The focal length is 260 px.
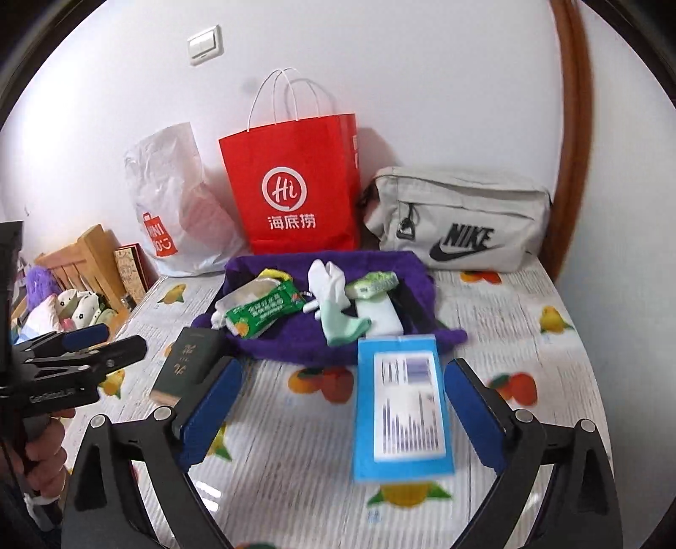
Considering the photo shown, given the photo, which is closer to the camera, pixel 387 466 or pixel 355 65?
pixel 387 466

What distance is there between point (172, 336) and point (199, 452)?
1.377ft

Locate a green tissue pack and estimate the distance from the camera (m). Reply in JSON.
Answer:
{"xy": [372, 283], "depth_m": 0.357}

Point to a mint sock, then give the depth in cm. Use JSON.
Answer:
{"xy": [340, 323], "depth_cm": 33.7}

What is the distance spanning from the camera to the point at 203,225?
0.450 meters

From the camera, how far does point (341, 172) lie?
0.397 m

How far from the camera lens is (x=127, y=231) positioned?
0.680m

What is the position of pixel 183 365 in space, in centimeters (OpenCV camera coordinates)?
(-19.9, 9.7, 27.0)

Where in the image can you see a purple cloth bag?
(292,338)

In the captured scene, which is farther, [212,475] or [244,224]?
[244,224]

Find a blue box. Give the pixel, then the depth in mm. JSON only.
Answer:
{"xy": [399, 406], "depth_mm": 223}

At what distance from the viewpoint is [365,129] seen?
0.453 metres

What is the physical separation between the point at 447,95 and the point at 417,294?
398 mm

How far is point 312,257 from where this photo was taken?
1.562ft

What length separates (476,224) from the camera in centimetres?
39.4

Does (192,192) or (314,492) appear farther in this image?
(192,192)

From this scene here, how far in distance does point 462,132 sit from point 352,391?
0.514 meters

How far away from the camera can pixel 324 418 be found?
277mm

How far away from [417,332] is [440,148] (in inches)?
15.15

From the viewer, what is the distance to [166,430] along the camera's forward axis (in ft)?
0.190

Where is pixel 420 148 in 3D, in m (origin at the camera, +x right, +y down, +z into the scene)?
(0.157, -0.283, 0.462)
